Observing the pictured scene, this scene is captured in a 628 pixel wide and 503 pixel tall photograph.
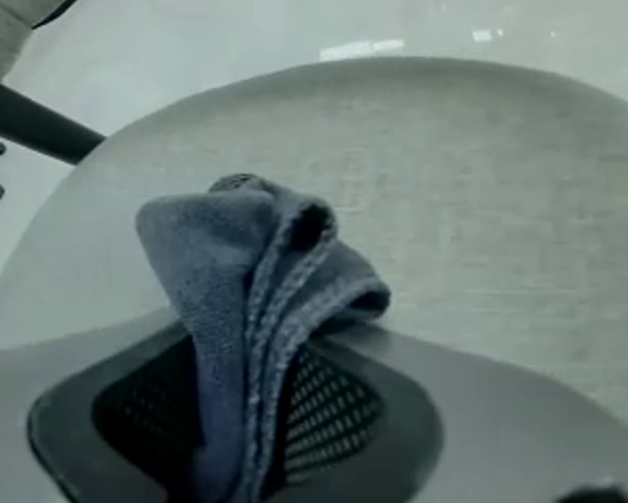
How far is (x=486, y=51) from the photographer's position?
654 mm

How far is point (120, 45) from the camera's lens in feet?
3.585

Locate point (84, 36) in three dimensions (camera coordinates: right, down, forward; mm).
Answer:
(-1366, -1231, 1250)

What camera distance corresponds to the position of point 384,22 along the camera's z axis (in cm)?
75.3

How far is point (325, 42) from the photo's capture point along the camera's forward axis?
0.786m

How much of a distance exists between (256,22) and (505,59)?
2.647 feet

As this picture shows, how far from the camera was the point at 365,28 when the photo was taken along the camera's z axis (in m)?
0.766

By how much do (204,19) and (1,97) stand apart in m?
1.191

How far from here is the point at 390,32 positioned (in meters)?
0.739

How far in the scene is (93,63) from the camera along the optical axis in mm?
1105

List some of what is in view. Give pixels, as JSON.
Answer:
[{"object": "seat", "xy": [547, 237]}]

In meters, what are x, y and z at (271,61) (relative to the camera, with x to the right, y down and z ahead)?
(-0.112, -0.562, 0.818)

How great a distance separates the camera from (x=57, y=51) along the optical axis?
4.249 ft
